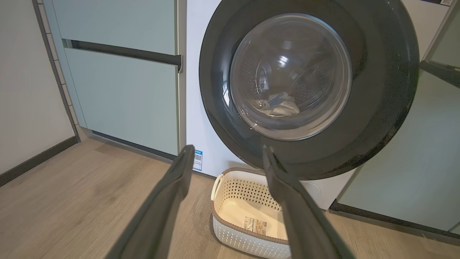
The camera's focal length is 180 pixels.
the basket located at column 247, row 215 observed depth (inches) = 25.4
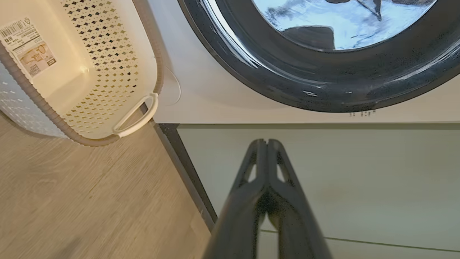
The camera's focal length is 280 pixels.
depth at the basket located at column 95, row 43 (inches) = 21.0
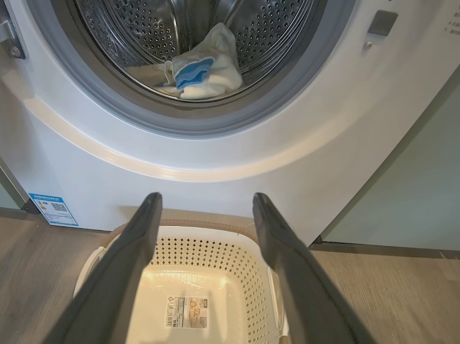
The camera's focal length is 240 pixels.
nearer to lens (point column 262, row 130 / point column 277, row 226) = point column 277, row 226
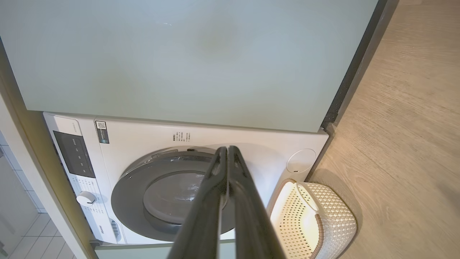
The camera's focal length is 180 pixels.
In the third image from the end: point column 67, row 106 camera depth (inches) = 20.3
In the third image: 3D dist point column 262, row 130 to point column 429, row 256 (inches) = 25.3
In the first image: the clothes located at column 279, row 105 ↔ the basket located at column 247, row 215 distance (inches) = 16.4
